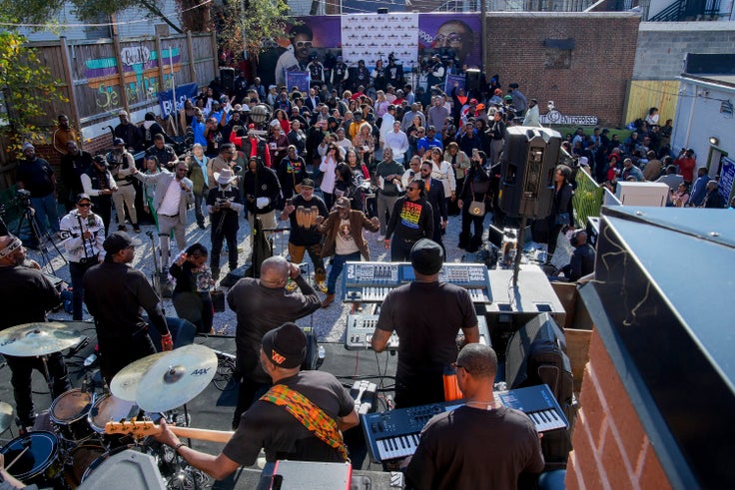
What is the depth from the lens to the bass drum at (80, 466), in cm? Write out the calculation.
Edges: (101, 444), (68, 485)
Real size across the view: about 37.2 cm
Size in pixels = sqrt((101 - 68)^2 + (485 - 444)^2) = 53 px
Focal length: about 580 px
Distance from the camera = focal length * real size / size in pixels = 580 * 37.2 / 53 = 407.1 cm
